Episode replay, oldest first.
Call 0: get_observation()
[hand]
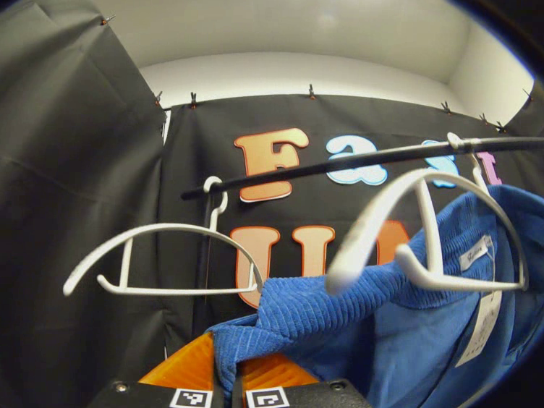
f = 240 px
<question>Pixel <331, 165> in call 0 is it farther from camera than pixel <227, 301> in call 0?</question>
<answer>No.</answer>
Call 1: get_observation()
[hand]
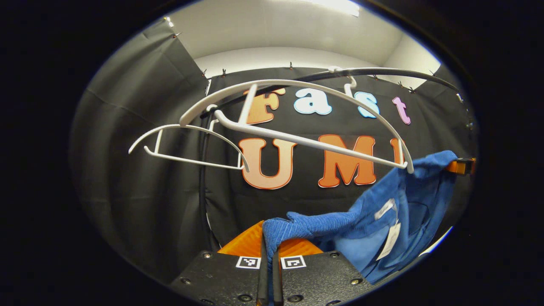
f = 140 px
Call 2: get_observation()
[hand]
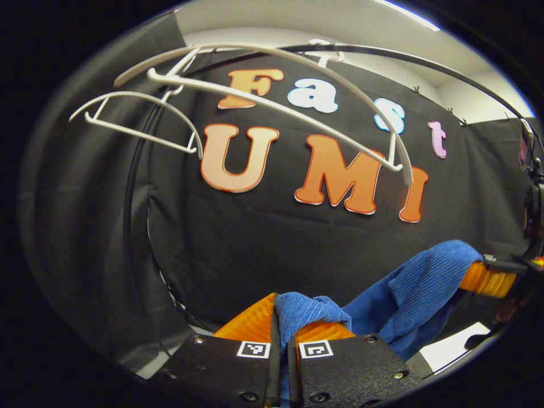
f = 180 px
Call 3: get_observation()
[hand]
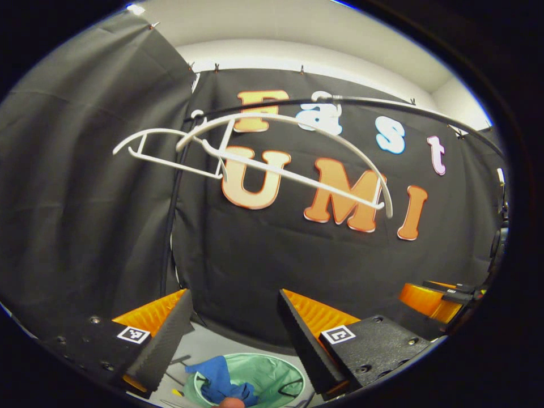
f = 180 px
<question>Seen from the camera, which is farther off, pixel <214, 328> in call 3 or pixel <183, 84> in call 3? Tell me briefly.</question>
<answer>The farther one is pixel <214, 328> in call 3.</answer>
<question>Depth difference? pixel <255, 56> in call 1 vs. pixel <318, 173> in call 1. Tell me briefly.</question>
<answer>Estimated 58.1 centimetres.</answer>
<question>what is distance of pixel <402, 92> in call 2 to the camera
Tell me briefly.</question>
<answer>Roughly 67.1 centimetres.</answer>
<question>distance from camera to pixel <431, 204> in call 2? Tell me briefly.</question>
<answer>About 68.9 centimetres from the camera.</answer>
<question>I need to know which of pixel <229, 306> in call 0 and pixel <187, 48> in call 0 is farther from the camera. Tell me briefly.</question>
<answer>Pixel <187, 48> in call 0.</answer>
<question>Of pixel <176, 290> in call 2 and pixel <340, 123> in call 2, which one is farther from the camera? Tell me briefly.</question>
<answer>Pixel <176, 290> in call 2 is farther.</answer>
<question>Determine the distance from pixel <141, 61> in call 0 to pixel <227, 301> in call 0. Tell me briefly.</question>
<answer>240.0 centimetres or so.</answer>
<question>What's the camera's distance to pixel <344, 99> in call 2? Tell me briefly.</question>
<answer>That's 66.9 centimetres.</answer>
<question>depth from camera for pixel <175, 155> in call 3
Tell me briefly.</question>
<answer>Approximately 83.1 centimetres.</answer>
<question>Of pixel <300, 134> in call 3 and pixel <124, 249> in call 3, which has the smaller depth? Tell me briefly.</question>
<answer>Pretty sure it's pixel <124, 249> in call 3.</answer>
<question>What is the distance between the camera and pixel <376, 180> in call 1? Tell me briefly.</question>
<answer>Maybe 60.0 centimetres.</answer>
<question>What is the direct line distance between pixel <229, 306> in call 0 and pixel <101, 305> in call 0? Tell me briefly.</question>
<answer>Straight line: 40.2 centimetres.</answer>
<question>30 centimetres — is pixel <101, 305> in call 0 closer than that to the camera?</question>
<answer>No.</answer>
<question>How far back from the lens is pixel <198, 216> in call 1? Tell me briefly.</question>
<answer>Close to 64.2 centimetres.</answer>
